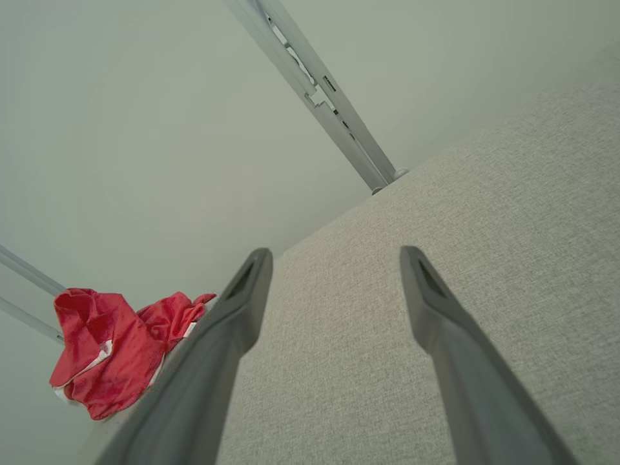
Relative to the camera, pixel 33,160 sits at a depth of 79cm.
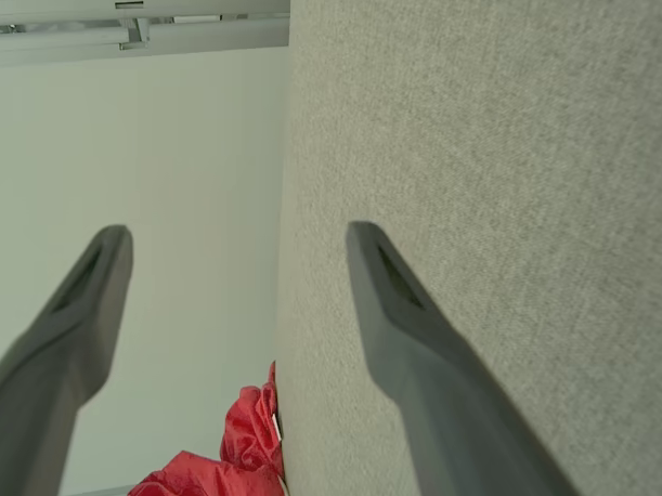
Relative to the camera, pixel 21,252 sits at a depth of 74cm.
